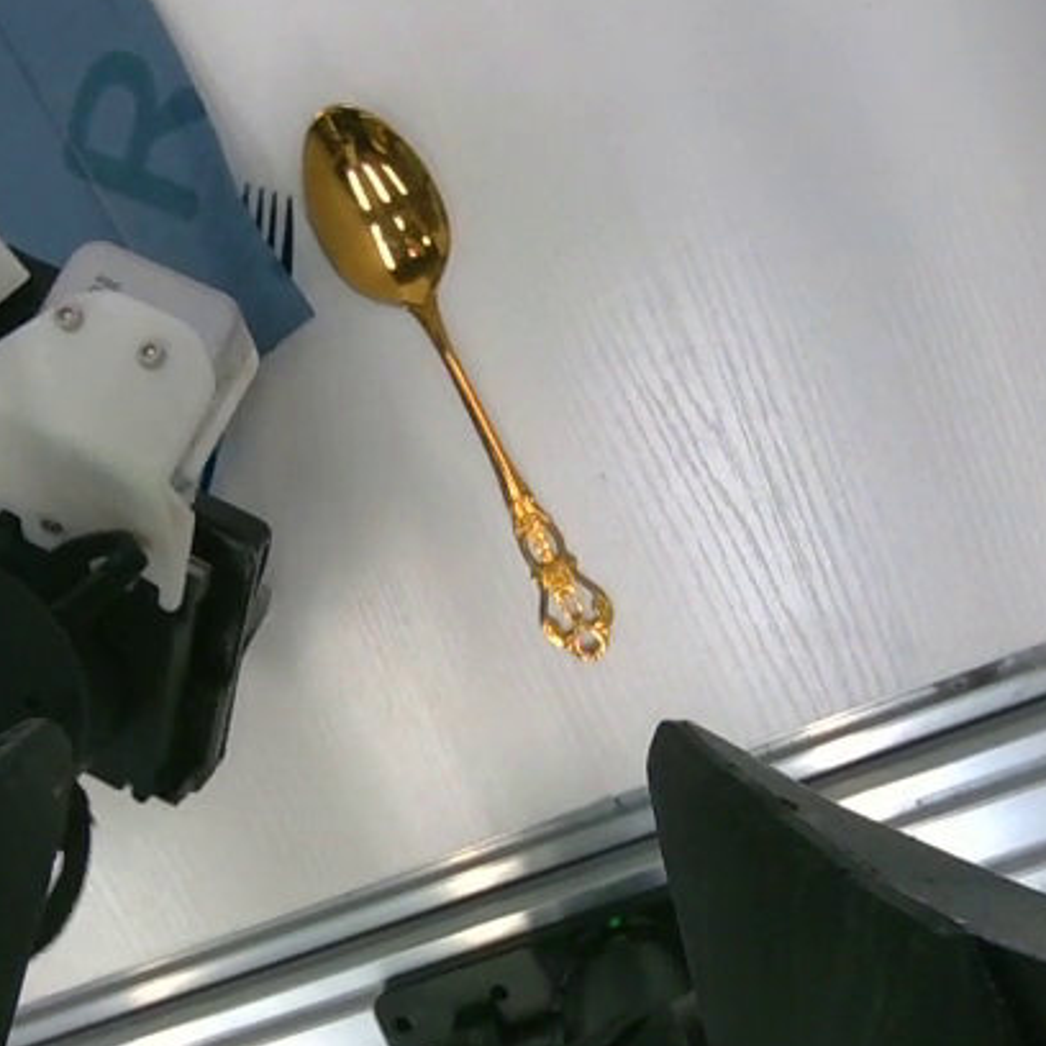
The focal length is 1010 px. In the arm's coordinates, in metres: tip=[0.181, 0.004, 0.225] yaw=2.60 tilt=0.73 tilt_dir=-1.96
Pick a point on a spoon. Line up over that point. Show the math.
Spoon: pixel (375, 211)
Spot straight below the gripper: (444, 554)
Error right in the picture ≈ -0.023 m
Error up in the picture ≈ 0.114 m
Picture right, in the arm's axes = (cos(yaw), sin(yaw)) = (cos(2.60), sin(2.60)) = (-0.857, 0.516)
Picture up, in the arm's axes = (-sin(yaw), cos(yaw)) = (-0.516, -0.857)
Move = error right × picture right + error up × picture up = -0.023 × (-0.857, 0.516) + 0.114 × (-0.516, -0.857) = (-0.039, -0.110) m
New position = tip + move = (0.181, 0.004) + (-0.039, -0.110) = (0.142, -0.106) m
Distance to move = √((-0.039)² + (-0.110)²) = 0.117 m
Lined up already (within 0.02 m)? 0.117 ≥ 0.02, so no
